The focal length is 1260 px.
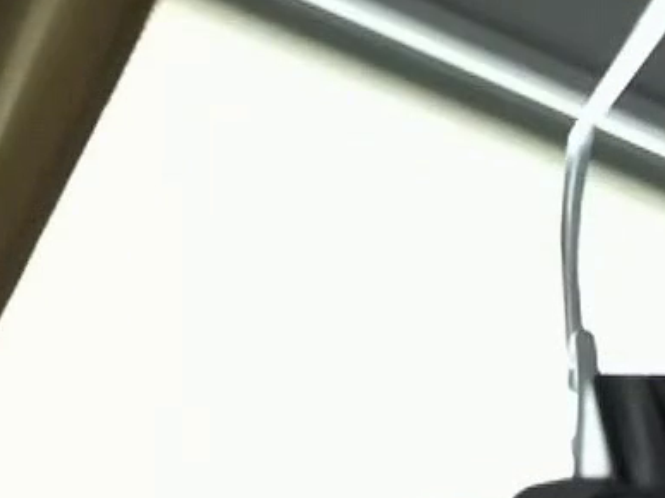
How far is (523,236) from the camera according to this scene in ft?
4.256

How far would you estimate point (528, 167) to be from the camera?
4.331ft

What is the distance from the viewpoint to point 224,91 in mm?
1269

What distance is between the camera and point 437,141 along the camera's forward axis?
1.306 meters

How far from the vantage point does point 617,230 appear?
4.442ft

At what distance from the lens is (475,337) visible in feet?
4.118

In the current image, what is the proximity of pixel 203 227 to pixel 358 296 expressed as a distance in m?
0.164

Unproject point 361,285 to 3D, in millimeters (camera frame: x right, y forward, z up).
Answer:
(30, 1241, -37)

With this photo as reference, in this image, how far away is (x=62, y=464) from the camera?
1135mm

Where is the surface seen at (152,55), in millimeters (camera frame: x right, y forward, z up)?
(-175, 1265, 189)

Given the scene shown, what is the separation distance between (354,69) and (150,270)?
11.74 inches

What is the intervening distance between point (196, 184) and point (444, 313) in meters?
0.274

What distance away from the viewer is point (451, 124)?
1.311 meters

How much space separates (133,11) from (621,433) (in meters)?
1.114

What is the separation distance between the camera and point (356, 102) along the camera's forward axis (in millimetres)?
1297

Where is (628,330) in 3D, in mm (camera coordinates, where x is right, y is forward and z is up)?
(316, 1325, -87)
